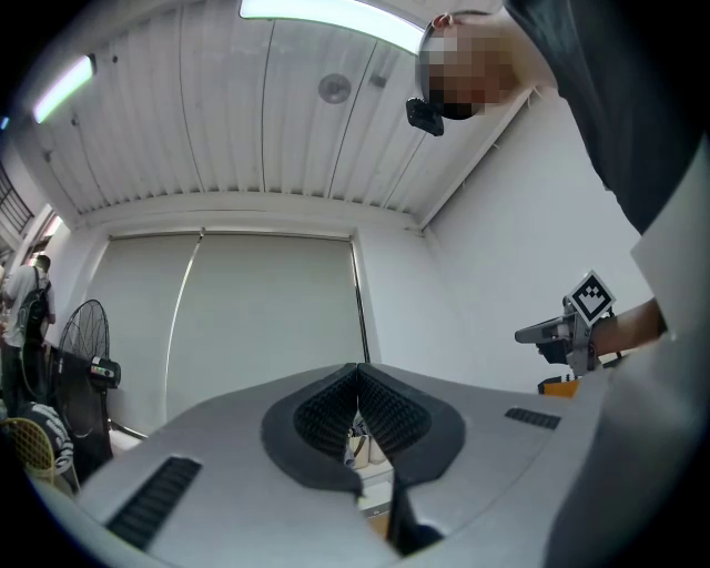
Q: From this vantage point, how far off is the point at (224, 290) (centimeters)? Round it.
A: 126 cm
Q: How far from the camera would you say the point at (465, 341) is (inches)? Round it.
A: 61 in
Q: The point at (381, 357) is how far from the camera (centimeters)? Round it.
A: 125 cm
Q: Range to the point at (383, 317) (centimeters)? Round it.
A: 142 cm
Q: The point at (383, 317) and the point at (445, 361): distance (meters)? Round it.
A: 0.77 m
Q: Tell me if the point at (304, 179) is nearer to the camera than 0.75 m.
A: no
